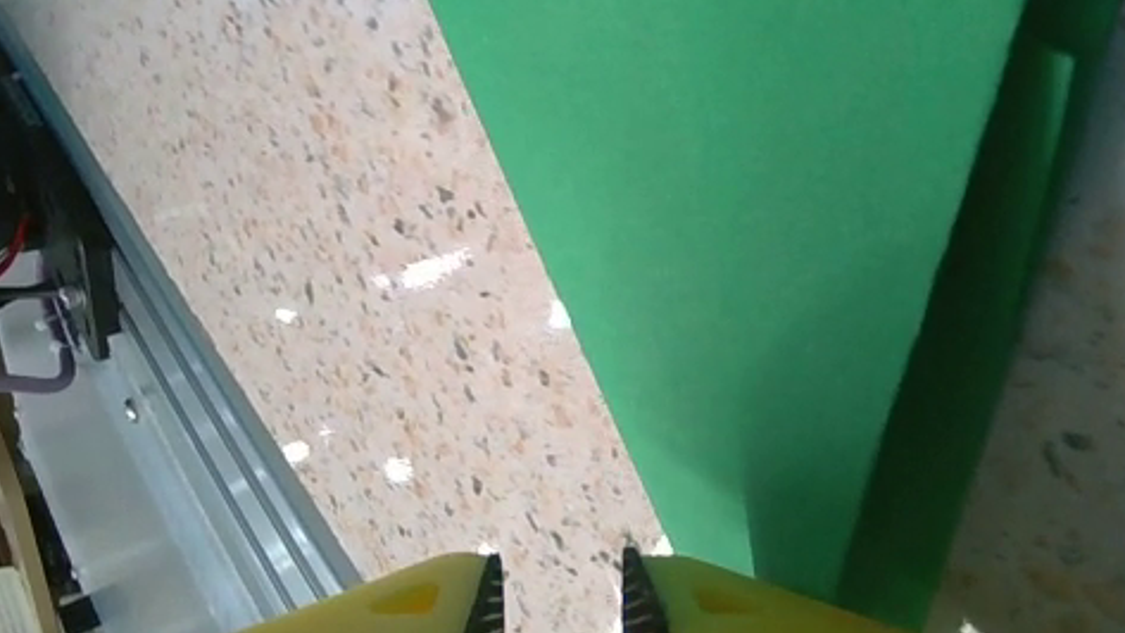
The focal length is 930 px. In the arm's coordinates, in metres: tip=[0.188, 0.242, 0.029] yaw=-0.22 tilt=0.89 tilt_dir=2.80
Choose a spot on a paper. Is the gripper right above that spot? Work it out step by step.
Paper: pixel (786, 29)
Where the gripper would land: (716, 509)
Gap right in the image: about 0.005 m
Gap up in the image: about 0.054 m
Image right, in the arm's axes = (cos(yaw), sin(yaw)) = (cos(-0.22), sin(-0.22)) = (0.976, -0.218)
Image up, in the arm's axes = (-sin(yaw), cos(yaw)) = (0.218, 0.976)
Move = gap right * image right + gap up * image up = 0.005 * (0.976, -0.218) + 0.054 * (0.218, 0.976) = (0.017, 0.052) m
Target = tip + move = (0.188, 0.242) + (0.017, 0.052) = (0.205, 0.294) m
Distance to move = sqrt(0.017^2 + 0.052^2) = 0.055 m
Lined up (within 0.02 m)? 0.055 >= 0.02, so no
